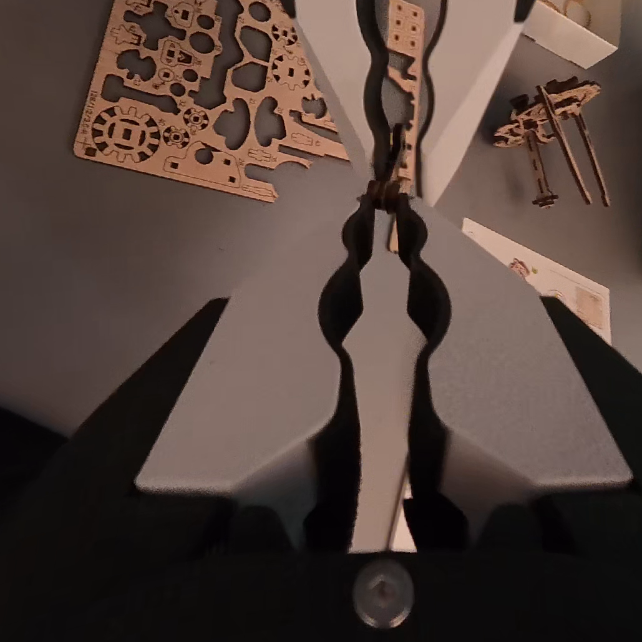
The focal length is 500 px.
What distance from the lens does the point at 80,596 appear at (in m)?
0.06

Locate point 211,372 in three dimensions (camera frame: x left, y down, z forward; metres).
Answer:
(0.016, 0.007, 0.085)

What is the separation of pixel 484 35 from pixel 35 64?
8.91 inches

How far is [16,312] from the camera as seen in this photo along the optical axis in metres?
0.24

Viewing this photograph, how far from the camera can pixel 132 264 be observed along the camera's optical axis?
0.848 feet

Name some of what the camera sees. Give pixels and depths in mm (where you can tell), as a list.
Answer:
- punched-out wooden sheet (194, 59): 269 mm
- part-built wooden assembly (551, 137)
- white box (577, 27)

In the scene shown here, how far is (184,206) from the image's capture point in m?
0.27

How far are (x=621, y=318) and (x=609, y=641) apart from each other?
38.0 centimetres

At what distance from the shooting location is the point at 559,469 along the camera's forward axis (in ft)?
0.22

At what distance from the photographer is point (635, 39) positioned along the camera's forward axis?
1.314 ft

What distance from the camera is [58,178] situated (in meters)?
0.25

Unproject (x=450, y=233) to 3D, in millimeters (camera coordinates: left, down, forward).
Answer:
(-30, -21, 109)

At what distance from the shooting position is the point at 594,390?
74 mm
